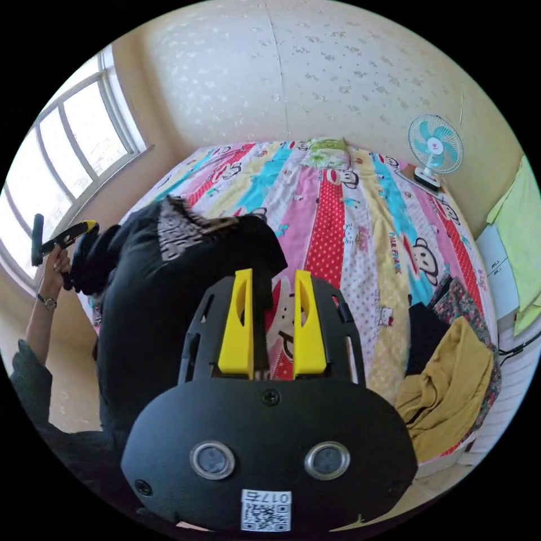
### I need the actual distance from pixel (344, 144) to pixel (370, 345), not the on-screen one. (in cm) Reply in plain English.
Roughly 101.0 cm in a straight line.

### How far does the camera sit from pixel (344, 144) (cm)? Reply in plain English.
Maybe 66.2 cm.

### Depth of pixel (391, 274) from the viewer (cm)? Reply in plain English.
33.8 cm.

